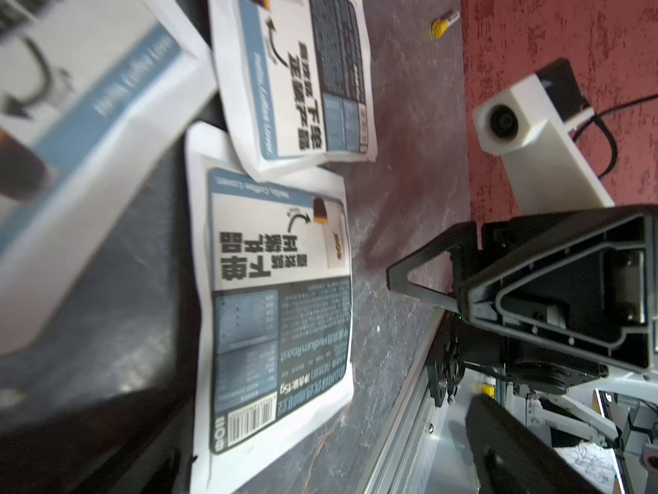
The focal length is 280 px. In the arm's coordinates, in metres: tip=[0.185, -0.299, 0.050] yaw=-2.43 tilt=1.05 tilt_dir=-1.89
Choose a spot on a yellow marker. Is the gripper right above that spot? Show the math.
Yellow marker: at (440, 25)
Where the gripper would land: (271, 386)
Gap right in the image ≈ 0.274 m
Gap up in the image ≈ 0.299 m
Image right, in the arm's axes = (cos(yaw), sin(yaw)) = (cos(-2.43), sin(-2.43)) = (-0.757, -0.653)
Image up, in the arm's axes = (-sin(yaw), cos(yaw)) = (0.653, -0.757)
Move = gap right × image right + gap up × image up = 0.274 × (-0.757, -0.653) + 0.299 × (0.653, -0.757) = (-0.012, -0.405) m
Target = tip + move = (0.185, -0.299) + (-0.012, -0.405) = (0.173, -0.704) m
Distance to move = √((-0.012)² + (-0.405)²) = 0.405 m
Lined up (within 0.02 m)? 0.405 ≥ 0.02, so no
